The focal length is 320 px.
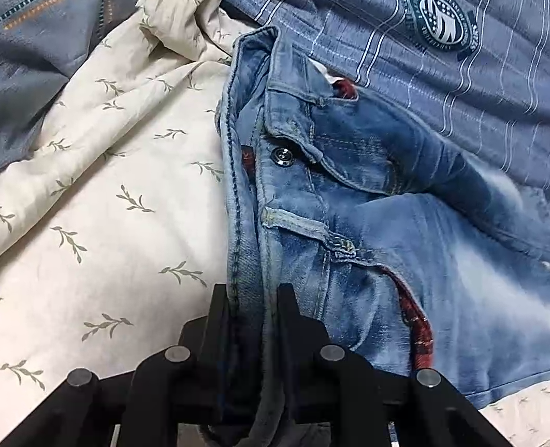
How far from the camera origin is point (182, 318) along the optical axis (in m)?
0.153

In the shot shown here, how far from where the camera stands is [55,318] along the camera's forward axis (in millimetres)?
123

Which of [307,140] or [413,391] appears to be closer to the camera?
[413,391]

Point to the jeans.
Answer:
(380, 208)

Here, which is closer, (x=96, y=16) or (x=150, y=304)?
(x=150, y=304)

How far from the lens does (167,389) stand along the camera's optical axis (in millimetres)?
63

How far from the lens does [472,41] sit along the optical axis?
374mm

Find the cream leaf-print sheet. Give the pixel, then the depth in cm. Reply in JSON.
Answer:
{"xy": [53, 229], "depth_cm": 14.4}

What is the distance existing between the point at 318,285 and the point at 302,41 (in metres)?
0.357

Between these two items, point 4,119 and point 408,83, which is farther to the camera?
point 408,83

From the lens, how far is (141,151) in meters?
0.201

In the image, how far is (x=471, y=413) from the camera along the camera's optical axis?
0.055 m

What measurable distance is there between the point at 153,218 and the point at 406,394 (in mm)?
158

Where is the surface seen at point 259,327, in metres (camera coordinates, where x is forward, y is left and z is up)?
(0.112, 0.005, -0.038)

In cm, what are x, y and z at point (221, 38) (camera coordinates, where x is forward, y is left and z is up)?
(30.5, 5.6, 20.5)

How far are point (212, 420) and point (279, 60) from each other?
0.744 ft

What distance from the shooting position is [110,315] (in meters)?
0.138

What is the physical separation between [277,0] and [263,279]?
0.389 metres

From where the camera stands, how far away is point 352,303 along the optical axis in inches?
5.56
